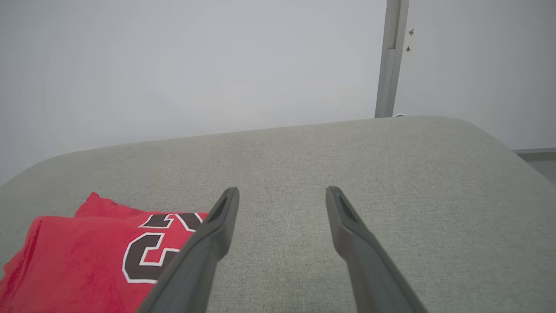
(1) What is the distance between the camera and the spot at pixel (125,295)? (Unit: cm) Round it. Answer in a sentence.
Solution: The spot at pixel (125,295) sits about 18 centimetres away.
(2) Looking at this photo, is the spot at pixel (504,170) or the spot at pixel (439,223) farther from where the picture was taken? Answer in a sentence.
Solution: I think the spot at pixel (504,170).
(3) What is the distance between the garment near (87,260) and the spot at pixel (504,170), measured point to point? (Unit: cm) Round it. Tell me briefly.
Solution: Close to 49 centimetres.
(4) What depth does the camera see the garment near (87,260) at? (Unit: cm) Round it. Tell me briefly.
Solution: Depth: 20 centimetres.
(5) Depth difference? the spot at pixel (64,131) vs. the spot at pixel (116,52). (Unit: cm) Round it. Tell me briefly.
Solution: Around 13 centimetres, I think.
